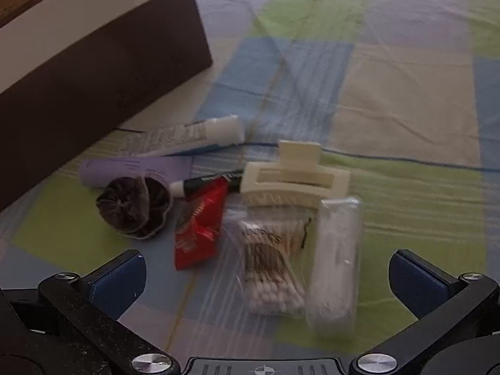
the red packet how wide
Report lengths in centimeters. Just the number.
3.3

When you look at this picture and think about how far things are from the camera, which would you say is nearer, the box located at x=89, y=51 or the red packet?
red packet

